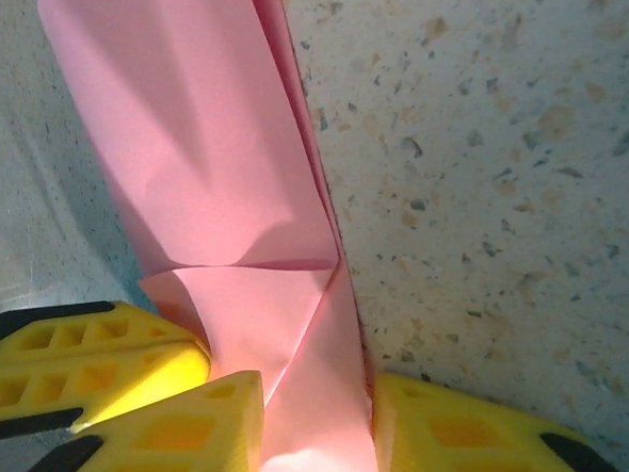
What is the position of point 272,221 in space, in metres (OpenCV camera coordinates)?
(-0.011, -0.004, 0.105)

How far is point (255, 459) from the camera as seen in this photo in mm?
83

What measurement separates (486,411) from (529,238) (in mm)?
30

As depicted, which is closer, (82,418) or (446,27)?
(446,27)

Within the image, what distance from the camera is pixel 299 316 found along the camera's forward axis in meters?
0.106

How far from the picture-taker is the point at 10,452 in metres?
0.104

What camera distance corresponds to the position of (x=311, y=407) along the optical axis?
10.9cm

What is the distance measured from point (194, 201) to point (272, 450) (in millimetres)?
78

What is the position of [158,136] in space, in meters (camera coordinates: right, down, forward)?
(-0.049, -0.031, 0.129)

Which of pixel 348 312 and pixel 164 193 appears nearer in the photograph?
pixel 348 312

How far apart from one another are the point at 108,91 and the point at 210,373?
0.336 ft

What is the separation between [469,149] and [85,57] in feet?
0.452

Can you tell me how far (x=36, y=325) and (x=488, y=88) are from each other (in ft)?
0.486

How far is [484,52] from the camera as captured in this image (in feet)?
0.210

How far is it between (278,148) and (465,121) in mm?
45

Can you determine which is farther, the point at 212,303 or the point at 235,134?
the point at 212,303

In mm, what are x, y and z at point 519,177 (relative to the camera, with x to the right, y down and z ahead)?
(32, -9, 64)

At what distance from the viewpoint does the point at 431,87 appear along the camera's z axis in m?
0.071

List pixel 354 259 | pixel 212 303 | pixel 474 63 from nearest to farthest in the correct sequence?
pixel 474 63
pixel 354 259
pixel 212 303

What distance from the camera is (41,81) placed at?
0.659 feet

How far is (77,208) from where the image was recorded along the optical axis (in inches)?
8.00

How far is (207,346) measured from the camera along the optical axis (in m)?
0.139

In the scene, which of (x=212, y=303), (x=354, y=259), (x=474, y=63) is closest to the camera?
(x=474, y=63)
